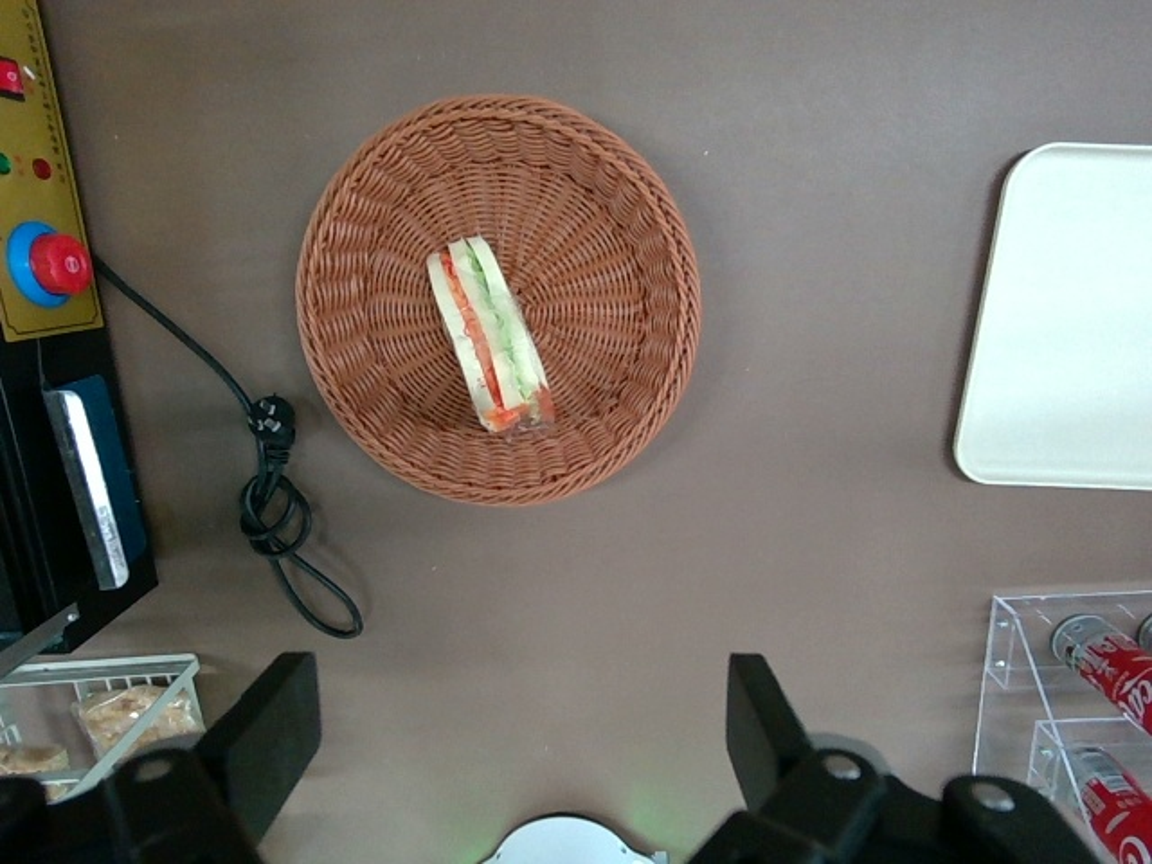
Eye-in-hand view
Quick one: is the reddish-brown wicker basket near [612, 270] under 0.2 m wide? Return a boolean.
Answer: False
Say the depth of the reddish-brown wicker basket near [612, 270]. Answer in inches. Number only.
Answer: 21.0
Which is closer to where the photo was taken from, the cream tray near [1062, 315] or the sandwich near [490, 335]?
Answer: sandwich
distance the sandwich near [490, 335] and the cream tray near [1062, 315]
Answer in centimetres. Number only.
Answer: 44.9
